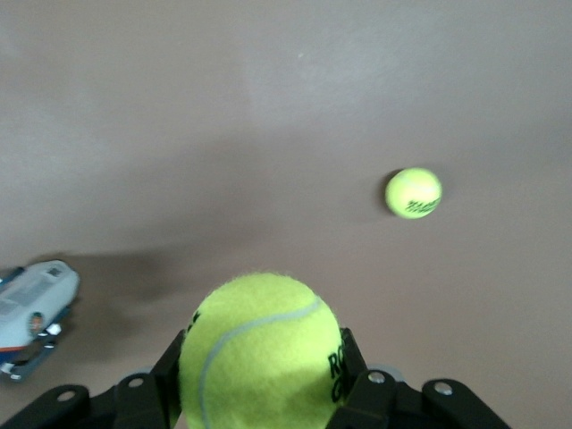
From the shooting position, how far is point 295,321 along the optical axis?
12.7 cm

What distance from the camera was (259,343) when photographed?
4.69 inches

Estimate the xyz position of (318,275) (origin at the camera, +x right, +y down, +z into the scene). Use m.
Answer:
(0.047, 0.092, 0.534)

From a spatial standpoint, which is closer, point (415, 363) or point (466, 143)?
point (466, 143)

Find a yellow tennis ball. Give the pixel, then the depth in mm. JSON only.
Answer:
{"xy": [262, 349], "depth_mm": 118}

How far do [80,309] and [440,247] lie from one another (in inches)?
22.44

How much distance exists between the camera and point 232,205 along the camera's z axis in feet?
1.636

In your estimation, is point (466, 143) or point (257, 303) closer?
point (257, 303)

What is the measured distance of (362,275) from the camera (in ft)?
1.756

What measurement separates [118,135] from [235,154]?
160mm

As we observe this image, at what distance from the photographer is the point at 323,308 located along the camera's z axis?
140 mm

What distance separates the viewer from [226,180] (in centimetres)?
48.9

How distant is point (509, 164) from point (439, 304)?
0.775ft

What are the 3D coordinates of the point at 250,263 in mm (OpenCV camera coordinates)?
(-57, 72, 525)

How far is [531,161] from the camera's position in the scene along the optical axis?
489mm

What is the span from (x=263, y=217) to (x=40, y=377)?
1.556 feet

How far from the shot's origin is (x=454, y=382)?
4.15 inches
